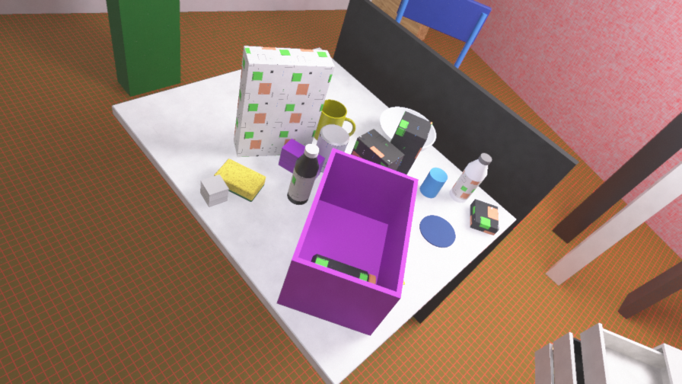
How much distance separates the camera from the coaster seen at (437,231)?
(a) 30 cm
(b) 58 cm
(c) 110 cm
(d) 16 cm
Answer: c
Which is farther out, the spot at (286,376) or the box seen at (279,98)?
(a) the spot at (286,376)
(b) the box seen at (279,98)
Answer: a
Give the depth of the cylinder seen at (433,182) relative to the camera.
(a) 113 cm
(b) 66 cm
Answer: a
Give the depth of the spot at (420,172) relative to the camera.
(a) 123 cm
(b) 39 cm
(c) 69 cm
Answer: a
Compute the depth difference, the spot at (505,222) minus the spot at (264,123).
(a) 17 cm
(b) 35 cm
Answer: a
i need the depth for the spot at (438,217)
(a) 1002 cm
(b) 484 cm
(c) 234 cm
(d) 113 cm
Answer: d
